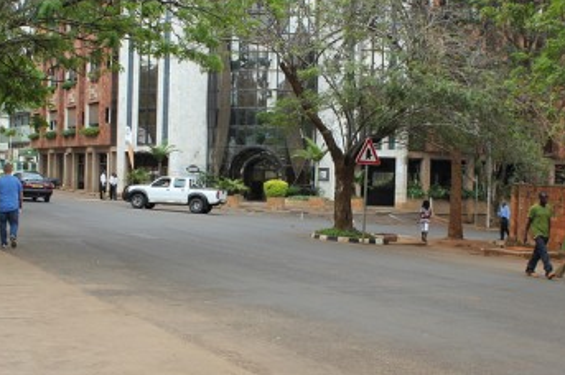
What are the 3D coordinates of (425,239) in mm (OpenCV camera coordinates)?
(4336, 1576, 26841)

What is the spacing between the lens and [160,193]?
40726mm

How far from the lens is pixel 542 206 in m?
17.3

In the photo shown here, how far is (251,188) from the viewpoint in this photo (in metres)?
53.7

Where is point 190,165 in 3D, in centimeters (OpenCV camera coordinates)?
(-570, -137, 5398)

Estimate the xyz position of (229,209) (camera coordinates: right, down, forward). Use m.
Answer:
(-2.70, 1.14, 44.79)

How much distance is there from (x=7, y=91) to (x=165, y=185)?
20.5m

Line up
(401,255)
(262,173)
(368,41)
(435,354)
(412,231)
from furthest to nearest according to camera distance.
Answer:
(262,173) > (412,231) > (368,41) > (401,255) > (435,354)

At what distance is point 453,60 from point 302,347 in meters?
17.4

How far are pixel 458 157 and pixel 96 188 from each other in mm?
37609

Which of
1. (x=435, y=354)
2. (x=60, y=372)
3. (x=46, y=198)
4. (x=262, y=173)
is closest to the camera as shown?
(x=60, y=372)

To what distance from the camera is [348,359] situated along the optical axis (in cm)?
808

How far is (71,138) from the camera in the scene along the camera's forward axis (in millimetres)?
64177

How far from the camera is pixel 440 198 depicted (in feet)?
155

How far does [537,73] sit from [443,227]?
20392 millimetres

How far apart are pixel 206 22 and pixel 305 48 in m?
8.10

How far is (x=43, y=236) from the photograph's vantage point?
2153 centimetres

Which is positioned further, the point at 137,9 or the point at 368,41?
the point at 368,41

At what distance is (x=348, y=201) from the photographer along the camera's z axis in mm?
26563

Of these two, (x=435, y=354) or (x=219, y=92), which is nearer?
(x=435, y=354)

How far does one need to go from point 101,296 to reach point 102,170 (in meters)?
49.9

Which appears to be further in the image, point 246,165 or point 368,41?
point 246,165

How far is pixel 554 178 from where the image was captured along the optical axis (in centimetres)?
4681
